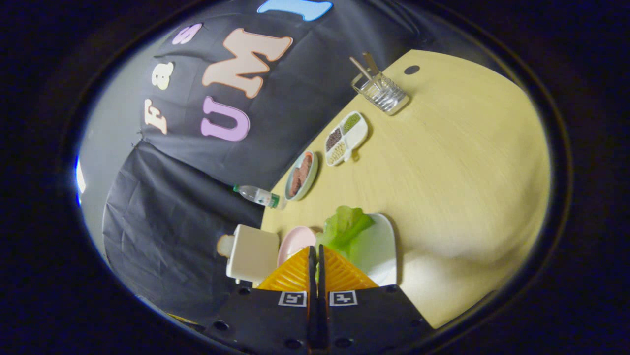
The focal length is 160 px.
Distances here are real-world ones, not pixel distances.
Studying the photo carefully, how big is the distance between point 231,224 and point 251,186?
626mm

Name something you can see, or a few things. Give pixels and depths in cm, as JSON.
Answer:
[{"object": "white square tray", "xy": [382, 244], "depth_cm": 19.7}, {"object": "cream box-shaped toaster", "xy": [253, 254], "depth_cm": 43.3}, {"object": "bread slice", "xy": [226, 245], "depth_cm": 42.7}, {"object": "round pink plate", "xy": [295, 243], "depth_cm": 42.1}]

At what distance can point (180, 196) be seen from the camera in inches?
33.93

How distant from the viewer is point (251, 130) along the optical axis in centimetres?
75.7

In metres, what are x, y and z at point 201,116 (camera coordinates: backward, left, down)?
(-0.646, 0.655, -0.430)

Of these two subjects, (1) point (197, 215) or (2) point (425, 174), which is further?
(1) point (197, 215)

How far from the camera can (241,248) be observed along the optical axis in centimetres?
42.2

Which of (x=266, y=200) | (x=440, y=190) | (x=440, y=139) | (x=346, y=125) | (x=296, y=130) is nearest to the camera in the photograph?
(x=440, y=190)

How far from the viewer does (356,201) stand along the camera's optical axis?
1.039ft

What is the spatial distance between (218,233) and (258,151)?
2.328 ft

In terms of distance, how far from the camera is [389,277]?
0.534 feet

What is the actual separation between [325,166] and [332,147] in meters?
0.07

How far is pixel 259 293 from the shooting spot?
6.0 centimetres

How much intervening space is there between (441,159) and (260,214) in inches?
45.53

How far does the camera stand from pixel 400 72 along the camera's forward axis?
0.34 metres

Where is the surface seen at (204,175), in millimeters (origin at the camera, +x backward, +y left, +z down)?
(-989, 845, -71)

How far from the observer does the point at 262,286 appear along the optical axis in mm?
74

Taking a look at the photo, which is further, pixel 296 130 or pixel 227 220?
pixel 227 220
